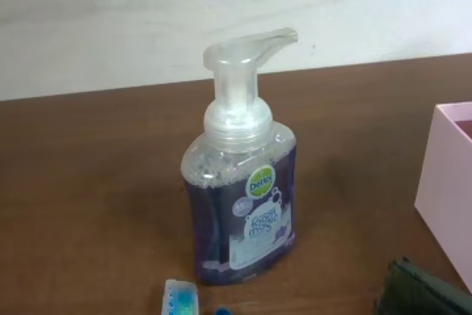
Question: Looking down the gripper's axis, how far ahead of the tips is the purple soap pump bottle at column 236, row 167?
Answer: 0.149 metres

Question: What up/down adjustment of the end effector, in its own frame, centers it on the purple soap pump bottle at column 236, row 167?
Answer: down 0.057 metres

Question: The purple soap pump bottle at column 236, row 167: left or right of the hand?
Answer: right

